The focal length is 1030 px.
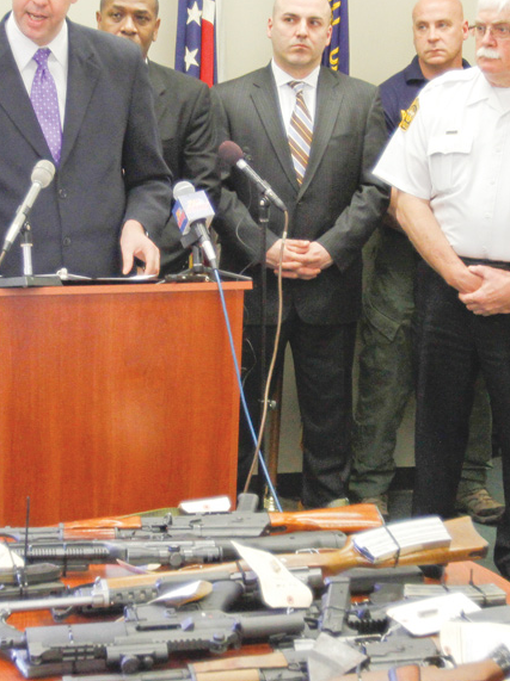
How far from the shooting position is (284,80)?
12.1ft

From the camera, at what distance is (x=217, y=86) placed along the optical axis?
3699 millimetres

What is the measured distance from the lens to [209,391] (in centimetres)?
233

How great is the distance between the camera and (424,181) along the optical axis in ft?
10.4

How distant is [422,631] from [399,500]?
111 inches

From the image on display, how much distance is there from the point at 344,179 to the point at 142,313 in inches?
64.2

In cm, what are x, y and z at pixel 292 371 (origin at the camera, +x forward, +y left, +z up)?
(430, -15, -13)

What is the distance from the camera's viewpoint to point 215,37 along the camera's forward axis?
3994 millimetres

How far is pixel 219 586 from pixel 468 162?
186 cm

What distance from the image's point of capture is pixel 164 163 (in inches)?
110

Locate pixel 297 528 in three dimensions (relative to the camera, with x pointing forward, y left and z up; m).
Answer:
(1.87, -0.08, -0.34)

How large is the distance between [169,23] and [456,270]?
1.74 m

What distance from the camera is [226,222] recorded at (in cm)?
352

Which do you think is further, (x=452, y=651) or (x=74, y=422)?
(x=74, y=422)

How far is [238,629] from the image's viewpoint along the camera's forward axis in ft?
4.75

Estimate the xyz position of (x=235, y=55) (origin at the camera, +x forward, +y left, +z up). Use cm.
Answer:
(415, 8, 115)

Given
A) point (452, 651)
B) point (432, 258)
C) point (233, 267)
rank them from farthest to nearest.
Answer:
point (233, 267) → point (432, 258) → point (452, 651)

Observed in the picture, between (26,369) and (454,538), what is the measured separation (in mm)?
955

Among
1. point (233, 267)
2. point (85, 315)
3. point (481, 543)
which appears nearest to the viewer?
point (481, 543)

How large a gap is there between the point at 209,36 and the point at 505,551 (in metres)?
2.20

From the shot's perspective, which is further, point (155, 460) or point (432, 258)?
point (432, 258)

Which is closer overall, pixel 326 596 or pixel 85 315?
pixel 326 596

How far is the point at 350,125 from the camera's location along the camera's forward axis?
12.0 feet
